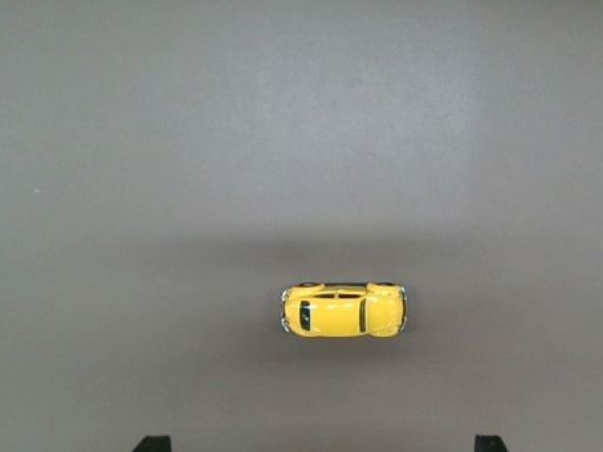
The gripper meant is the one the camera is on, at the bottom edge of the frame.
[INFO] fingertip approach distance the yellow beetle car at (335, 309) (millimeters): 271
